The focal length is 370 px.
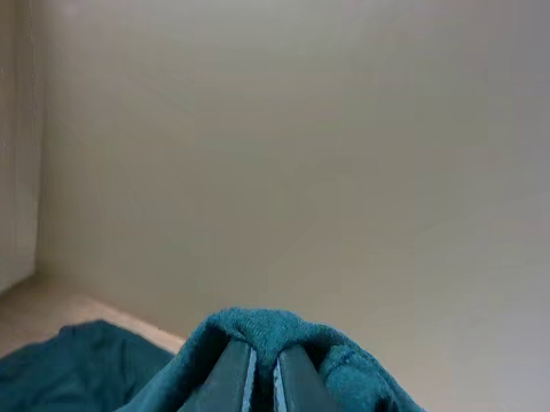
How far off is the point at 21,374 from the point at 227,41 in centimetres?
55.4

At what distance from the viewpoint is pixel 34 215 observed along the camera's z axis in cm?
75.9

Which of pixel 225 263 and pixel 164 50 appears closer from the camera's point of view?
pixel 164 50

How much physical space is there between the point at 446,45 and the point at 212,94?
13.07 inches

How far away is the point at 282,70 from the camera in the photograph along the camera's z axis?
1.752 ft

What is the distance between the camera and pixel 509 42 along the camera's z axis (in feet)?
1.491

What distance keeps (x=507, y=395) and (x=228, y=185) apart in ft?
1.977

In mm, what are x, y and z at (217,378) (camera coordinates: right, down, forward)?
(-10, 30, 64)

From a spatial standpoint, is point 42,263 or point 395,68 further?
point 42,263

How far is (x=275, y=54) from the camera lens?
1.733 ft

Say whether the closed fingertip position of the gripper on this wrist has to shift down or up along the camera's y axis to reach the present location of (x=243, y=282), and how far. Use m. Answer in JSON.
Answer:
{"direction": "down", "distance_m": 0.108}

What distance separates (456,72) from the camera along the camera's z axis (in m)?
0.481

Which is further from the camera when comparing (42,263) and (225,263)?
(42,263)

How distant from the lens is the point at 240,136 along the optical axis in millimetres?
588

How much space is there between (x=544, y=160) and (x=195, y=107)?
503mm

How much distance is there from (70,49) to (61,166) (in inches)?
8.60

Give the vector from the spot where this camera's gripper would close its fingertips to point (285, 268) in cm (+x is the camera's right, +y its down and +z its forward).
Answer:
(2.1, 7.7, 56.3)

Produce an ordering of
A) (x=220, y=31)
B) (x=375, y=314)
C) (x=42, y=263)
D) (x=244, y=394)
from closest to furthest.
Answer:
1. (x=244, y=394)
2. (x=220, y=31)
3. (x=375, y=314)
4. (x=42, y=263)

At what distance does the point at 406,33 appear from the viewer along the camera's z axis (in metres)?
0.479

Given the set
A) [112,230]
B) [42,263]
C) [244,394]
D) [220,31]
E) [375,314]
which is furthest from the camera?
[42,263]

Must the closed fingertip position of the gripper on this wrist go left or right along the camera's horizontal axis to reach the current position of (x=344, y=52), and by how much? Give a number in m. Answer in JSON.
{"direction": "right", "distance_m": 0.096}

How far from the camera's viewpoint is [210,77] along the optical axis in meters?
0.565

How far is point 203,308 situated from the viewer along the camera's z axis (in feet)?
2.436

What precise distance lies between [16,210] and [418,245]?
742mm

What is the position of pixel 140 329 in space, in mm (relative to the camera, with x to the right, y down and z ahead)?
(-287, 262, 781)

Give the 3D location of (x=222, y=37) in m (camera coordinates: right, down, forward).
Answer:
(-0.076, -0.246, 0.538)

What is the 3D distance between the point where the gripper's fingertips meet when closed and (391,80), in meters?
0.483
